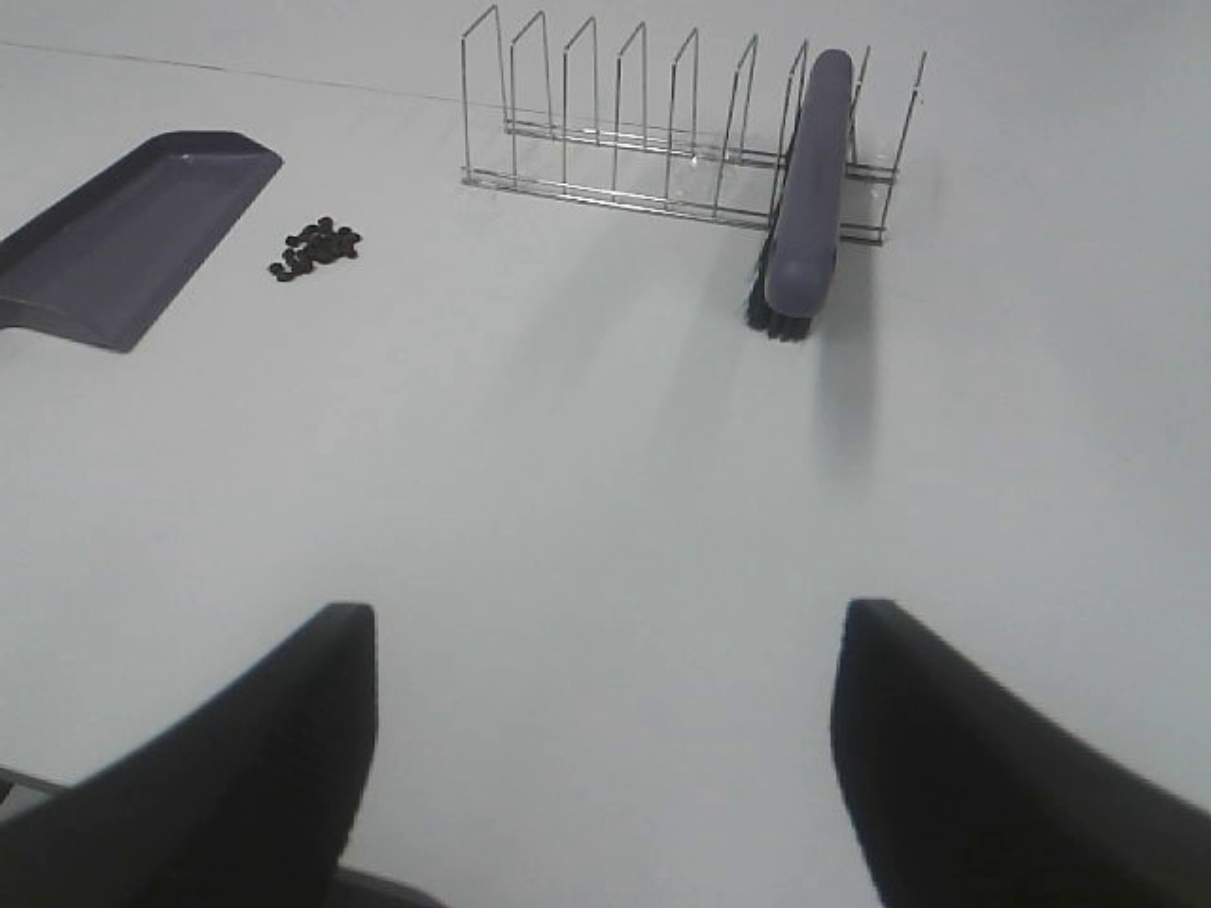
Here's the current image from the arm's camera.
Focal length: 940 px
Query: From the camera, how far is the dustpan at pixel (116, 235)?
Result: around 24.2 inches
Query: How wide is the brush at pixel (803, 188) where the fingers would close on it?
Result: around 1.3 inches
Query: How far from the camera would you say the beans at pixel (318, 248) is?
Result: around 24.1 inches
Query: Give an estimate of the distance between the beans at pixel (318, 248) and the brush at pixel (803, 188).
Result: around 12.4 inches
